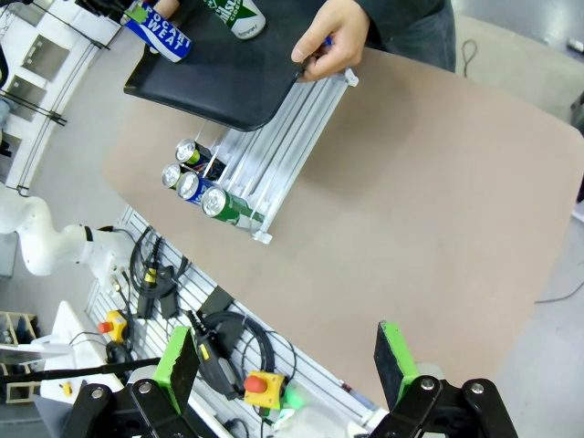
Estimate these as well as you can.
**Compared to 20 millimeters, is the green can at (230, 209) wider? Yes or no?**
yes

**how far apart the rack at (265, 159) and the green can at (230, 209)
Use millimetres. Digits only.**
180

